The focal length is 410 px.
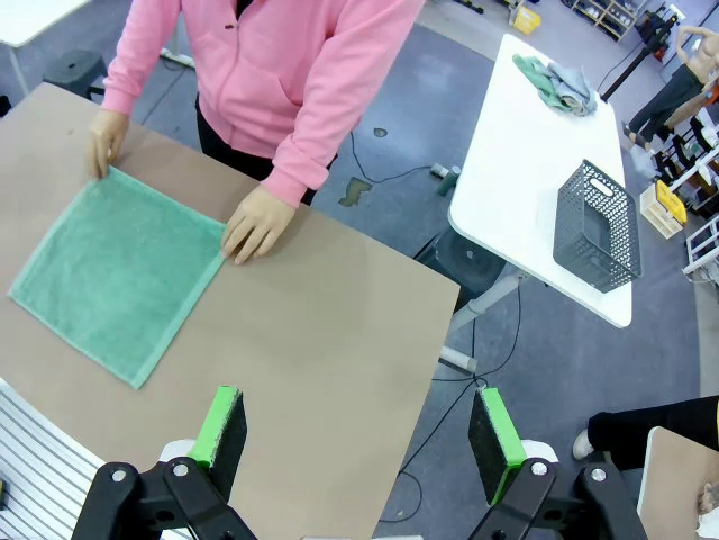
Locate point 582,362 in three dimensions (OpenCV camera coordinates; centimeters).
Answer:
(118.1, 45.2, 192.1)

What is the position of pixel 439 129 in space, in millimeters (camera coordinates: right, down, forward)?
(483, -912, 2366)

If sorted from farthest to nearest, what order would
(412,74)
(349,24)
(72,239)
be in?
(412,74) > (72,239) > (349,24)

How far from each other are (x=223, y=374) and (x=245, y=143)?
50.7 cm

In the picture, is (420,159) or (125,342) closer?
(125,342)

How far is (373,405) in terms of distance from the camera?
66.8cm

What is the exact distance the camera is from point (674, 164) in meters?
3.008

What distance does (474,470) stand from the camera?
1545 millimetres

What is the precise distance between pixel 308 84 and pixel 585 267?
2.481ft

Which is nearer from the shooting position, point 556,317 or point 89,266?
point 89,266

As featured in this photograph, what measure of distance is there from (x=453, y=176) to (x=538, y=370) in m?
1.074

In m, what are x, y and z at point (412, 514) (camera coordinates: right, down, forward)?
(0.202, 0.929, 1.405)

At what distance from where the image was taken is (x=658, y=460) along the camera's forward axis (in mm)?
913

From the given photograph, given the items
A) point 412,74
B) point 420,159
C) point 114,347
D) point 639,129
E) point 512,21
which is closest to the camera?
point 114,347

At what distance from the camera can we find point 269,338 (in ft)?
2.194

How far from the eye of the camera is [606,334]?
80.91 inches

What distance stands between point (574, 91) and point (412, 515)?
5.772 feet

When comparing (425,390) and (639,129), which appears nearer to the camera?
(425,390)

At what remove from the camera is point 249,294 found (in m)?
0.691

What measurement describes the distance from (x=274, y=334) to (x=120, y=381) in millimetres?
276

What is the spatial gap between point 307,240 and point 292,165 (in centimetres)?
15.9

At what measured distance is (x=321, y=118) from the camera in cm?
62.5

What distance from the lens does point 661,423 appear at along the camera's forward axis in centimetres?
130.9
